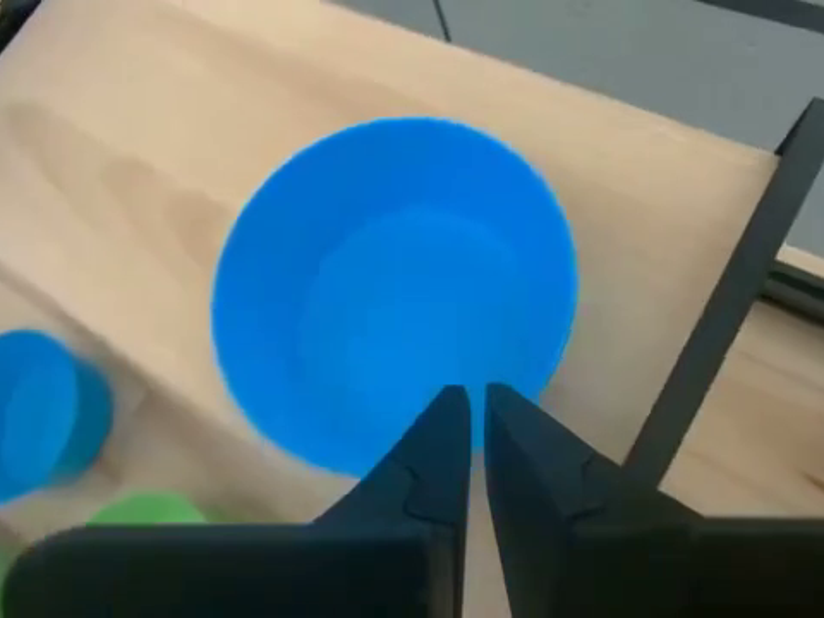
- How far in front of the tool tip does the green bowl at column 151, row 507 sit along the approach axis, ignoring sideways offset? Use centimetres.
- 18.4 centimetres
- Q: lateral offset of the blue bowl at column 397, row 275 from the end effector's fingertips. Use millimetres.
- 21 millimetres to the left
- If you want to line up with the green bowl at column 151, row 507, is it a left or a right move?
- left
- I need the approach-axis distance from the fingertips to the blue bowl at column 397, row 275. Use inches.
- 4.3 inches
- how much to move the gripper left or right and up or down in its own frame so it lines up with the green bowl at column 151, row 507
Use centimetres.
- 18.1 centimetres to the left, 17.9 centimetres down
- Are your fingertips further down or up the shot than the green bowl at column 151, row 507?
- up
